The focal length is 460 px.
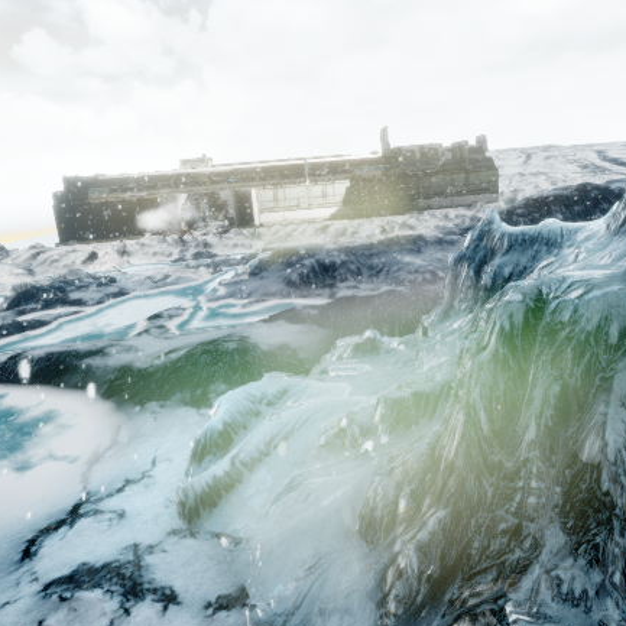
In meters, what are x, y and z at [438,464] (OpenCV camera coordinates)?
(1.08, 1.26, 4.02)

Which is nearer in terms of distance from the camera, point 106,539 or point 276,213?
point 106,539

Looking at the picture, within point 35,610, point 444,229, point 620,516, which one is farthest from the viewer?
point 444,229

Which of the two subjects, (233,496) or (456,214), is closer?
(233,496)

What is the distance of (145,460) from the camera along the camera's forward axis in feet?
26.0

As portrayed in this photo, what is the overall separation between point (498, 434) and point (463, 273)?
15.1 feet

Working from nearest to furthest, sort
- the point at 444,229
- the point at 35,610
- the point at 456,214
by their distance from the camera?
the point at 35,610 → the point at 444,229 → the point at 456,214

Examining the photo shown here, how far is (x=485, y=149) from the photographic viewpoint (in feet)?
145

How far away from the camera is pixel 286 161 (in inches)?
1436

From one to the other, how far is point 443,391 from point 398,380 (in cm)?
147

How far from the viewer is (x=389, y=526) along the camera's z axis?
442cm

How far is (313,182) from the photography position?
3326 cm

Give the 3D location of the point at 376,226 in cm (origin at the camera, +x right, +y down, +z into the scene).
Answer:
(418, -572, 2938)

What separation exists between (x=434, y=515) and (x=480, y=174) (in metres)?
33.7

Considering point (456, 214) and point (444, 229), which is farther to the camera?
point (456, 214)

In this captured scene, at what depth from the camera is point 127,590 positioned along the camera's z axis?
512cm

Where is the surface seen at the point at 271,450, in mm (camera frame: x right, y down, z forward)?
(-565, 1889, 6817)

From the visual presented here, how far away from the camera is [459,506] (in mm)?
3519

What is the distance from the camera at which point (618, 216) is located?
5.31 m

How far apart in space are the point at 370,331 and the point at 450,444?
5269 millimetres

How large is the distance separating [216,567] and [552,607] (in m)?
3.77

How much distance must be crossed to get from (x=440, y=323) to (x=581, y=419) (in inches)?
186

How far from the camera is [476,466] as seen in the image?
11.0ft
